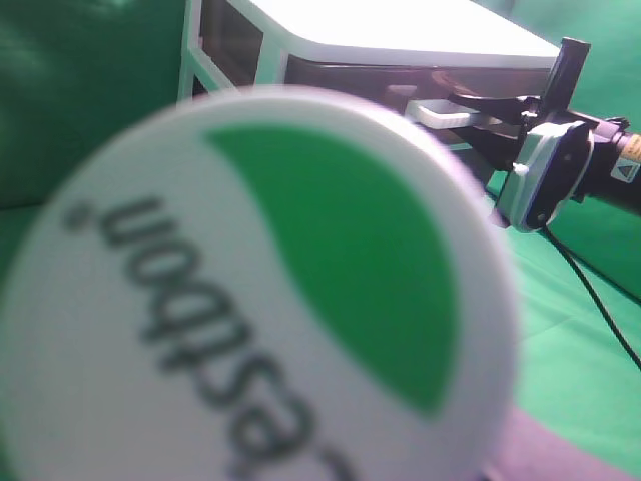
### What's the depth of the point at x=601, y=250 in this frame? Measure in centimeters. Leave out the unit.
72.3

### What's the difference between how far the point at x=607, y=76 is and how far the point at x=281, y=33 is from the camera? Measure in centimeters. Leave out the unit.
30.5

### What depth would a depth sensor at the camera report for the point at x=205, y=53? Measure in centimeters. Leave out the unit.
50.5

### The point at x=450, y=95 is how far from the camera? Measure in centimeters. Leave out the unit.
45.8

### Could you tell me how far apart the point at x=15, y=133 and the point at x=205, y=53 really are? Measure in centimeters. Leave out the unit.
21.4

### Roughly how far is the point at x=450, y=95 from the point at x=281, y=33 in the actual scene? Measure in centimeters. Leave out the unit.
17.9

